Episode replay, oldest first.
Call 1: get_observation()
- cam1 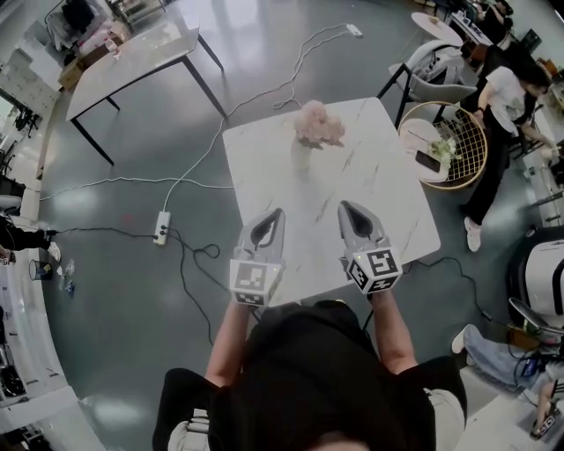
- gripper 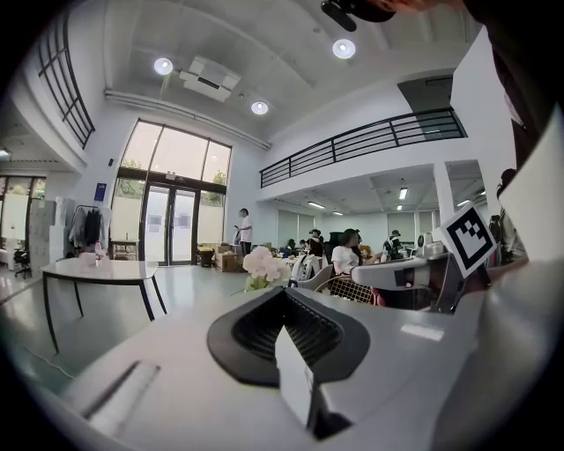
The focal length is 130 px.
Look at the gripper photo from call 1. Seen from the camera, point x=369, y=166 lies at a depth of 2.63 m.
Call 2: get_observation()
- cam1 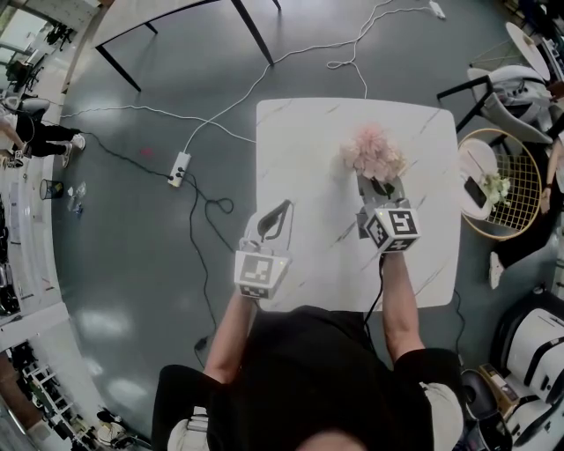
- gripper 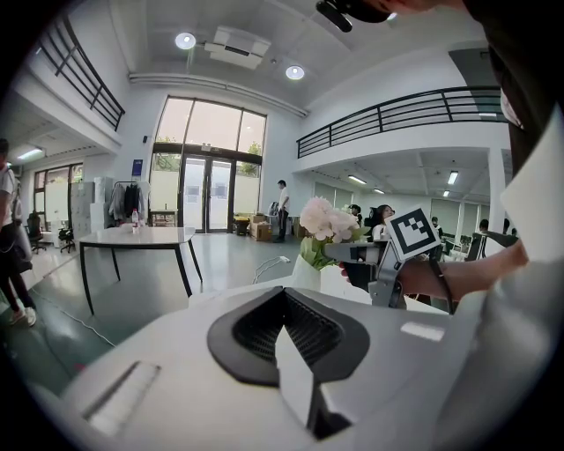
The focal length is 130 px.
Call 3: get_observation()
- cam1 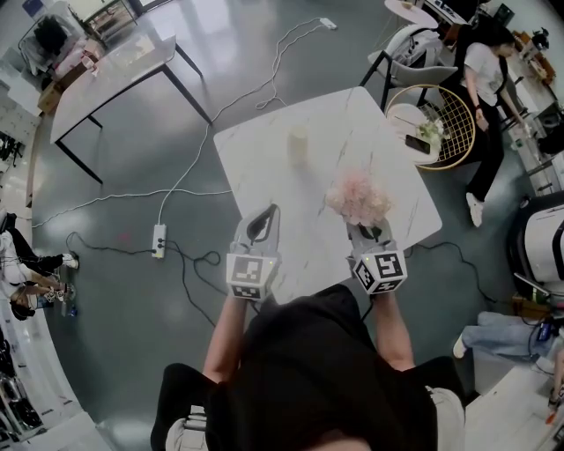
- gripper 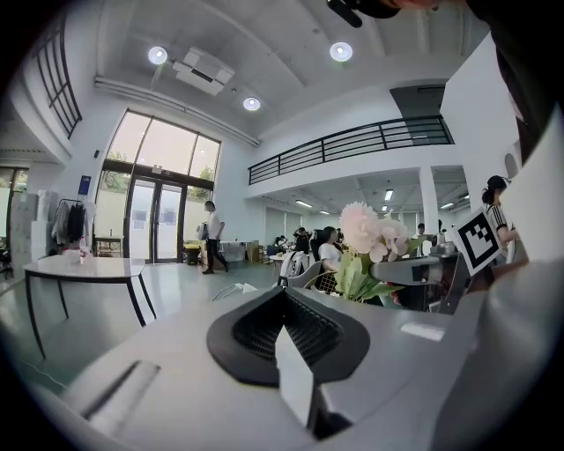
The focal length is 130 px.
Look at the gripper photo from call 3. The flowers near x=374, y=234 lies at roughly 0.15 m from the camera.
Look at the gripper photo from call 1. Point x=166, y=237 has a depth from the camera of 3.28 m.
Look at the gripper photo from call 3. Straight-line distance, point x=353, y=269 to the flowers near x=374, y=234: 0.06 m.
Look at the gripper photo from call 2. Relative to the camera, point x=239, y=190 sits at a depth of 4.43 m.
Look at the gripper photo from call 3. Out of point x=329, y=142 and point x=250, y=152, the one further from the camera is point x=250, y=152.
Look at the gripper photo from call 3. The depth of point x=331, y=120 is 3.37 m.
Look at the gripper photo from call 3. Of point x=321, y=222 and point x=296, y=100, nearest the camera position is point x=296, y=100.
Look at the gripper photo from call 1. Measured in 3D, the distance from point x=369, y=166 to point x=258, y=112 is 3.86 m.
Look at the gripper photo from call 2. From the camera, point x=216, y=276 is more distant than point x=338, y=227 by 1.65 m.
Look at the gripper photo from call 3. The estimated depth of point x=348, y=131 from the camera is 3.04 m.
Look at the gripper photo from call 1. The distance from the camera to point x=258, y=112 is 3.69 m.
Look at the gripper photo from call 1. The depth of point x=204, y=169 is 4.17 m.
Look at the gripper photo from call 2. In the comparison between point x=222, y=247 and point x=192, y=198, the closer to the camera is point x=222, y=247.
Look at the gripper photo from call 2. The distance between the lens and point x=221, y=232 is 4.32 m.
